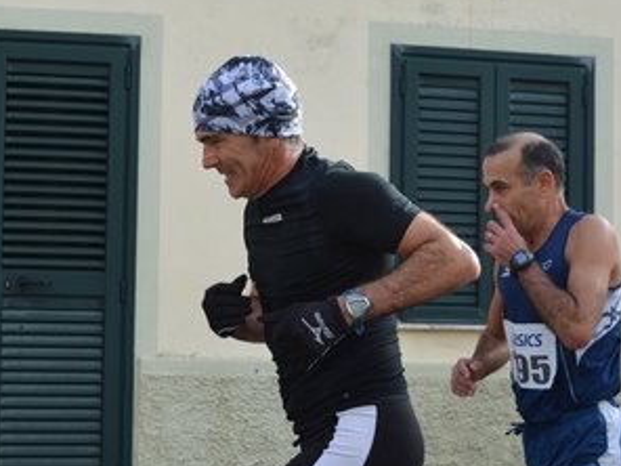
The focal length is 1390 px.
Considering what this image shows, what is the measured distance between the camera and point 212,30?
785 cm

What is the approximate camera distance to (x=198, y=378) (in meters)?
7.65

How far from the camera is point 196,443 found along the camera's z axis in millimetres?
7637

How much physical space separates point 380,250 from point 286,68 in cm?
461

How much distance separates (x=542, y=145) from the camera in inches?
167

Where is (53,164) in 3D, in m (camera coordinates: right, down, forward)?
(-1.41, -0.37, 7.63)

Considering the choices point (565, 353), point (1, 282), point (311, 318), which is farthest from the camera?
point (1, 282)

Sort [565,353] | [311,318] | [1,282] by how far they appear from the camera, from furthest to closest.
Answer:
[1,282] → [565,353] → [311,318]

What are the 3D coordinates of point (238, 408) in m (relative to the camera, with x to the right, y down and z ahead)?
(-0.40, 0.97, 7.69)

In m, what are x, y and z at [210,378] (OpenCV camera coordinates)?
(-0.55, 0.81, 7.67)

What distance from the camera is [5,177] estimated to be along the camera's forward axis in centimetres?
758

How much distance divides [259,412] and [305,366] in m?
4.49

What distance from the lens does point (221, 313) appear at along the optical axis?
3542 mm

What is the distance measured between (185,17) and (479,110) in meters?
1.76

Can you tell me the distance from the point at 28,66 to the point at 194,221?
1244 millimetres

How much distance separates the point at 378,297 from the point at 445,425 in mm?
4713

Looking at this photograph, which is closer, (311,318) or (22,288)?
(311,318)

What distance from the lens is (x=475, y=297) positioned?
806 centimetres

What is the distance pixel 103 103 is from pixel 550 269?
4070mm

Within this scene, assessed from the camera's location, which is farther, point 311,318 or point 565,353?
point 565,353

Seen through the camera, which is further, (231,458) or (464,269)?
(231,458)

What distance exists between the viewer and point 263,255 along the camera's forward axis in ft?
11.6

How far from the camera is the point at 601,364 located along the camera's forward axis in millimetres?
4117
